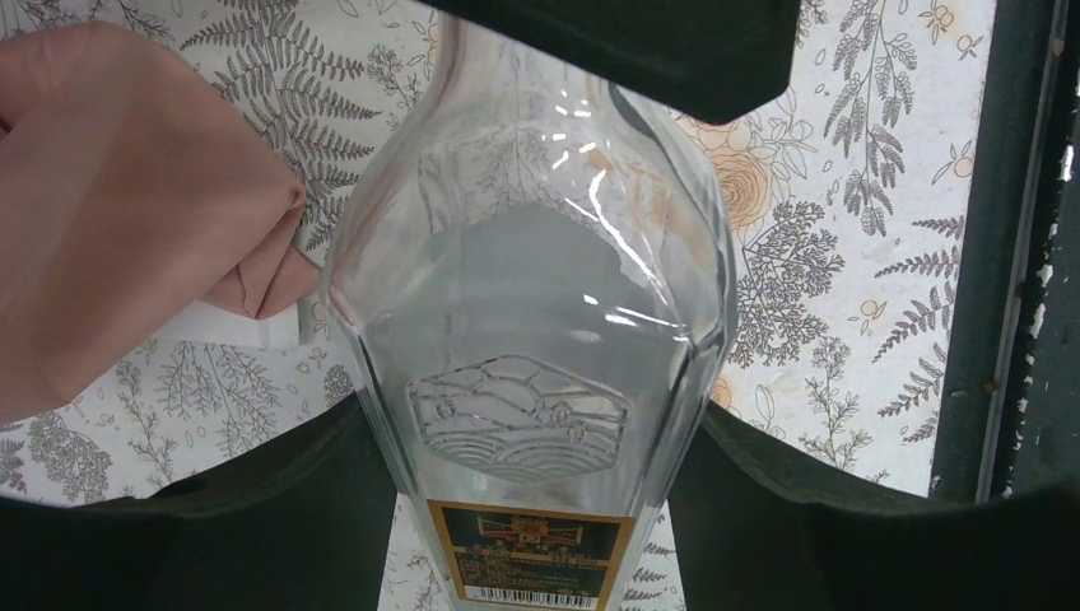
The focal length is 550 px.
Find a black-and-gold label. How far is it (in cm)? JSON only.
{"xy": [530, 559], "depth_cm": 12.7}
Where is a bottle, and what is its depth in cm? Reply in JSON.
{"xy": [530, 273], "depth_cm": 8.3}
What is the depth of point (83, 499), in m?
0.365
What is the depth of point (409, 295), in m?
0.087
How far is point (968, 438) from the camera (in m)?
0.275
